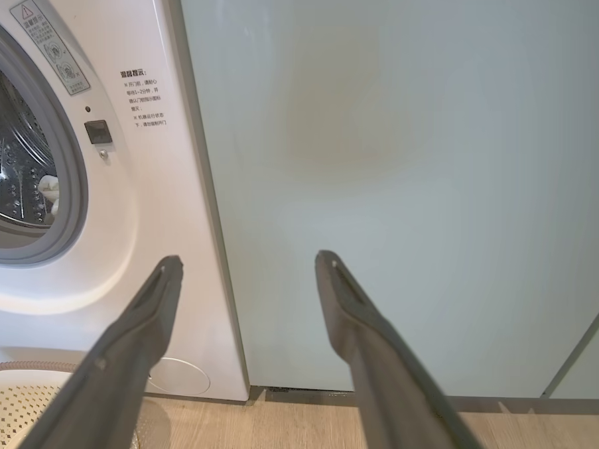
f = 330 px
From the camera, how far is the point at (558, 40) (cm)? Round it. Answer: 24 centimetres.
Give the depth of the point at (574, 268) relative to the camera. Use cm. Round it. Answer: 35 centimetres.
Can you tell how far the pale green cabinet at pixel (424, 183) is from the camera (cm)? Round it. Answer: 30 centimetres.
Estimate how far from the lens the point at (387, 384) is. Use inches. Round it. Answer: 3 inches.
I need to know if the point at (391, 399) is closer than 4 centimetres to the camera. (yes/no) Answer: No.
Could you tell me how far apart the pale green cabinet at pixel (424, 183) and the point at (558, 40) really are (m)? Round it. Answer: 0.13 metres.
